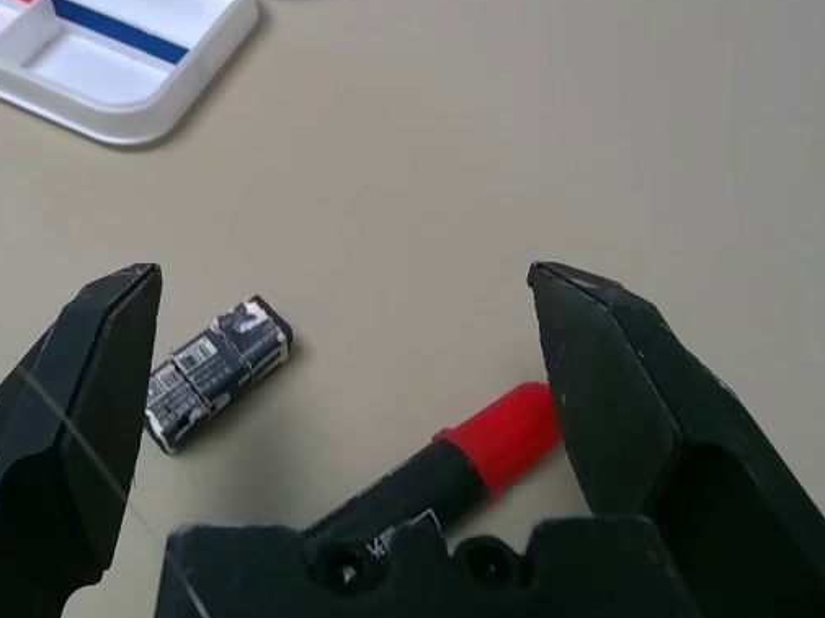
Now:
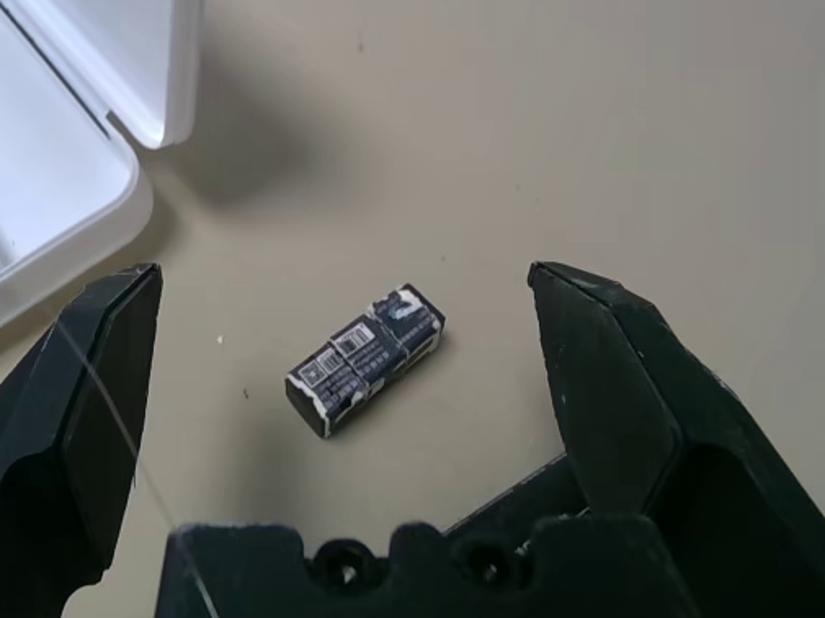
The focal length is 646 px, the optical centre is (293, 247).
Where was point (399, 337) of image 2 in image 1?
[242, 351]
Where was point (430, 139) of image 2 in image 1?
[295, 145]
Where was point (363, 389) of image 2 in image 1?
[202, 406]
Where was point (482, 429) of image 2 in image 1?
[327, 440]
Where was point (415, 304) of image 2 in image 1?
[261, 317]
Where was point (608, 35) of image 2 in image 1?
[479, 38]
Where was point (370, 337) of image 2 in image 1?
[212, 352]
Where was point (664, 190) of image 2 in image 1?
[521, 194]
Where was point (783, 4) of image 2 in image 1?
[645, 9]
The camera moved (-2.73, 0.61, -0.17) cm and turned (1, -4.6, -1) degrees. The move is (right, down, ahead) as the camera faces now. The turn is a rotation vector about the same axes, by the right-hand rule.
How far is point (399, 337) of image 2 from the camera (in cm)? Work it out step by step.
In image 1: (242, 351)
Lens distortion: small
With the camera's turn undone = (242, 351) rotated by (-1, 4.6, 1) degrees = (292, 362)
Disparity in x = 292 - 399 = -107 px
Pixels from centre = 292 - 293 = -1 px
Depth = (focal length × move right - pixels from centre × move ahead) / disparity = (646 × (-2.73) - (-1) × (-0.17)) / (-107) = (-1763.58 - 0.17) / (-107) = -1763.75 / (-107) = 16.5 cm
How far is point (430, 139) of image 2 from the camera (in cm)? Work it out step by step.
In image 1: (295, 145)
Lens distortion: small
With the camera's turn undone = (295, 145) rotated by (-1, 4.6, 1) degrees = (349, 157)
Disparity in x = 349 - 430 = -81 px
Pixels from centre = 349 - 293 = 56 px
Depth = (focal length × move right - pixels from centre × move ahead) / disparity = (646 × (-2.73) - 56 × (-0.17)) / (-81) = (-1763.58 - (-9.52)) / (-81) = -1754.06 / (-81) = 21.7 cm
